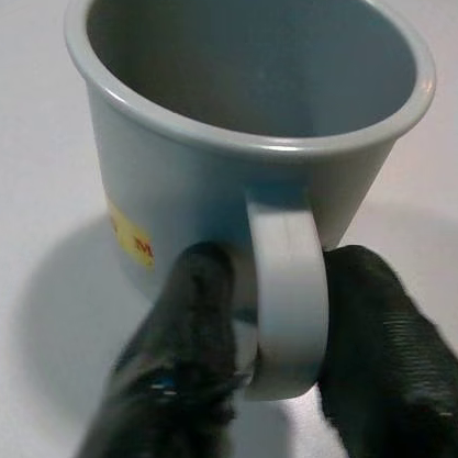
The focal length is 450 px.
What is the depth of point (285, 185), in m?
0.083
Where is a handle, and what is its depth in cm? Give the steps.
Location: (290, 269)
Endpoints: (287, 188), (287, 397)
Span in pixels = 397 − 188 = 209 px
Actual span ≈ 3.7 cm
Distance from the camera = focal length × actual span ÷ span in pixels = 450 × 3.7 ÷ 209 = 8.0 cm
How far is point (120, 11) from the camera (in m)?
0.110
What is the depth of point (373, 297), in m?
0.069
